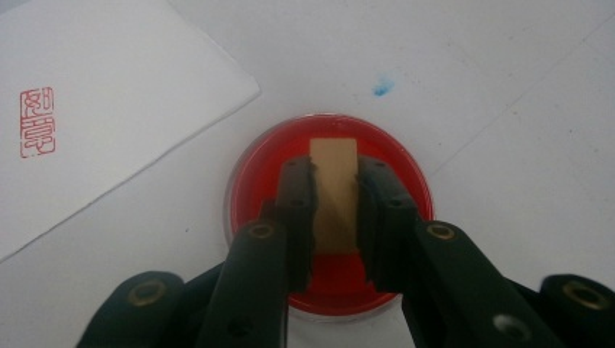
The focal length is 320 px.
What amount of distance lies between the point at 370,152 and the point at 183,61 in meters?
0.097

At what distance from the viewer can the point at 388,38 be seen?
0.164 metres

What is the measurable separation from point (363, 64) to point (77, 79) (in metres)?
0.132

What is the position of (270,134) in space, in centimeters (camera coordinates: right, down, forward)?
(-1.4, -1.5, 12.3)

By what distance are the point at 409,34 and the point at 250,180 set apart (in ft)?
0.388

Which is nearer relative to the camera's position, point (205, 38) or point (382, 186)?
point (382, 186)

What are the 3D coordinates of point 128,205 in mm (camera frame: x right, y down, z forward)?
(-71, 12, 124)

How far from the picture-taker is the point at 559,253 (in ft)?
0.444

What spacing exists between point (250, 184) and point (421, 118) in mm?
88

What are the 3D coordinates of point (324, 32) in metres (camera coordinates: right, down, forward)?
(0.009, -0.072, 0.161)

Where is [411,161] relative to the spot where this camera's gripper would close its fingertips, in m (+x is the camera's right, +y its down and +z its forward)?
(0.033, -0.011, 0.013)

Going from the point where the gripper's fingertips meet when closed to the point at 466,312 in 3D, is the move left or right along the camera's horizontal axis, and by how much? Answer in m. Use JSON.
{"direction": "right", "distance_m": 0.016}

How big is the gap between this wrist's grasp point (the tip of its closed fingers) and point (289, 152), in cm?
2.6

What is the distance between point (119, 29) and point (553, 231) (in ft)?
0.724

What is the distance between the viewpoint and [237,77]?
0.147 meters

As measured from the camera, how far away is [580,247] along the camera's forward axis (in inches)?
5.40

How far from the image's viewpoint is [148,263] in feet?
0.387

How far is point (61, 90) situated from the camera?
137 mm

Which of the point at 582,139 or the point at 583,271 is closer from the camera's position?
the point at 583,271

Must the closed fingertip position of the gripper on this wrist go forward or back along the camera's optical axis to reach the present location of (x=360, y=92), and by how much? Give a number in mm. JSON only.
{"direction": "forward", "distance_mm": 39}

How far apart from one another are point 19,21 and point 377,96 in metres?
0.172

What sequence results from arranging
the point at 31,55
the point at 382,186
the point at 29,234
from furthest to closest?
1. the point at 31,55
2. the point at 29,234
3. the point at 382,186

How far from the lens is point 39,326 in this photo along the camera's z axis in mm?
108

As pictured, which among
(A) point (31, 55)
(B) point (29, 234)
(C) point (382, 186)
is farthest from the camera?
(A) point (31, 55)

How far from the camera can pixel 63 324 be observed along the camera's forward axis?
109 mm

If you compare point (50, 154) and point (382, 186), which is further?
point (50, 154)

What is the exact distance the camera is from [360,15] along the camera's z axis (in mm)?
167
